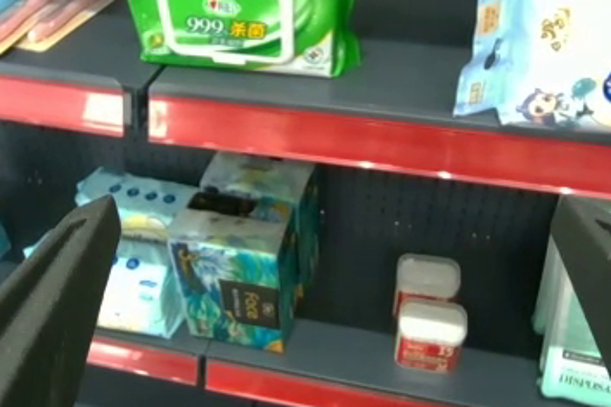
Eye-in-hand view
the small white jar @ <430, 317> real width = 7.7 centimetres
